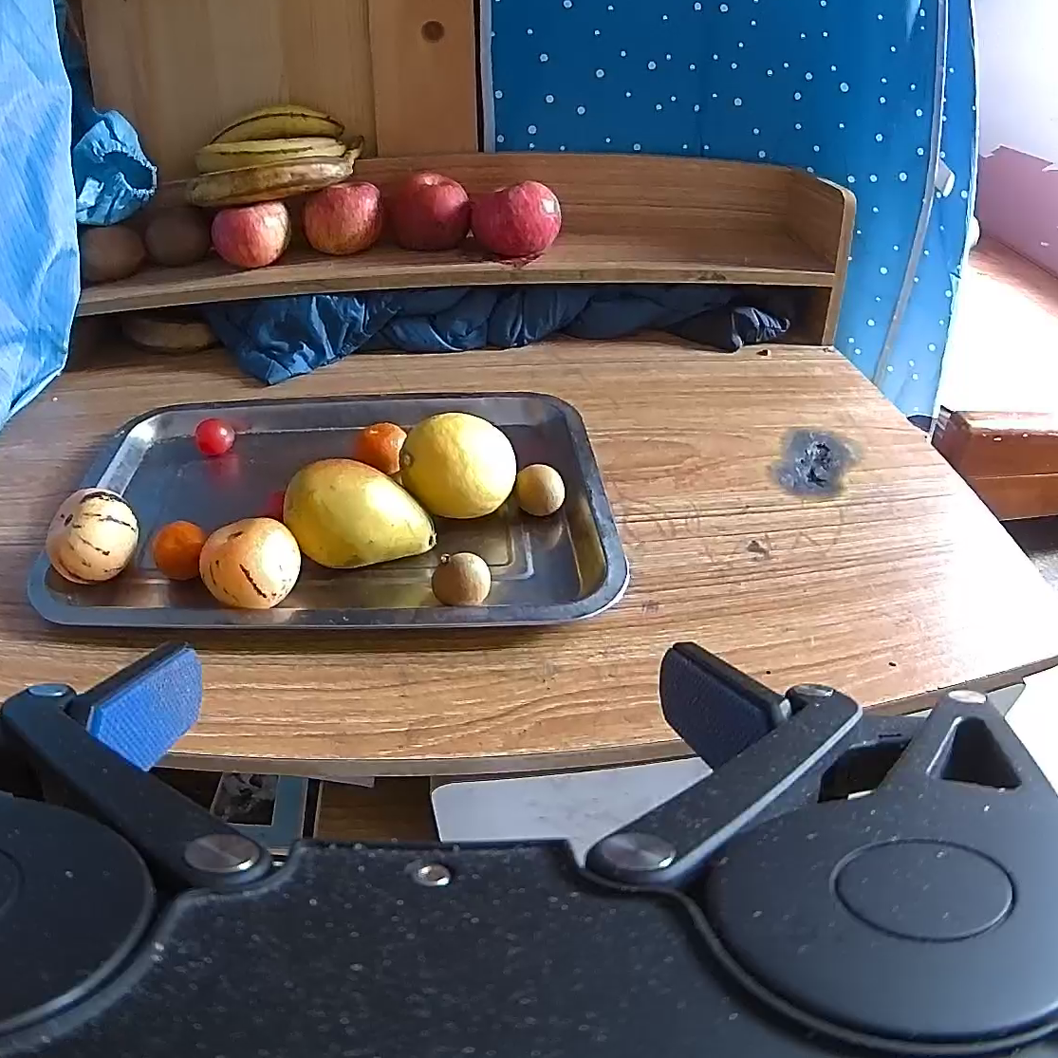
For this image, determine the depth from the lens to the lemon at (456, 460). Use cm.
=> 35.3 cm
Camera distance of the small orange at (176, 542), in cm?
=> 34.3 cm
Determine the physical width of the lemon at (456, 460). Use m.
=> 0.060 m
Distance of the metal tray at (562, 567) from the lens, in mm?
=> 350 mm
